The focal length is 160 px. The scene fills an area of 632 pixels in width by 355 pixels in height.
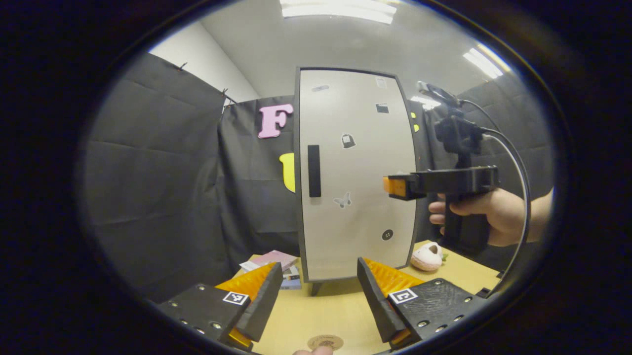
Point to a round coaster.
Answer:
(325,340)

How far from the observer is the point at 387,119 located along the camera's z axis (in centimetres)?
43.4

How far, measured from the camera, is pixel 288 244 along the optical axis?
39.84 inches

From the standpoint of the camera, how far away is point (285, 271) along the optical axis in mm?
660

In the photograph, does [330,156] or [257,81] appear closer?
[330,156]

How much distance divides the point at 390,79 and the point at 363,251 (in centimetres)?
70.4

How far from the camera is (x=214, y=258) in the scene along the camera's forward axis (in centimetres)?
79.8

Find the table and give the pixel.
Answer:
(335,311)

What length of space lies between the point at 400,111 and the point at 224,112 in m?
1.323

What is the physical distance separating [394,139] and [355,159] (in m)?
0.157

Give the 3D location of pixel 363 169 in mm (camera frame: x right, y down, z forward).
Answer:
(133, -33, 429)

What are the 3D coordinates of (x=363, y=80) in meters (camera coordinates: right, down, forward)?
(0.165, -0.392, 0.424)

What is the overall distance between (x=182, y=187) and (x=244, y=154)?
0.535 m

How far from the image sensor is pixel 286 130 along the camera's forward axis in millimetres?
1144

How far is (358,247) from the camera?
1.434 feet

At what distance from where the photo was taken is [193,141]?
2.664 ft

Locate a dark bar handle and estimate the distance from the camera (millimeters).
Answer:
(313, 170), 419 millimeters

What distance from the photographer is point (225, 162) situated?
3.424ft

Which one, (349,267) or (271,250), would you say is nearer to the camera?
(349,267)

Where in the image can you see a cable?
(525, 187)

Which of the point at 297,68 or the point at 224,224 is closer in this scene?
the point at 297,68
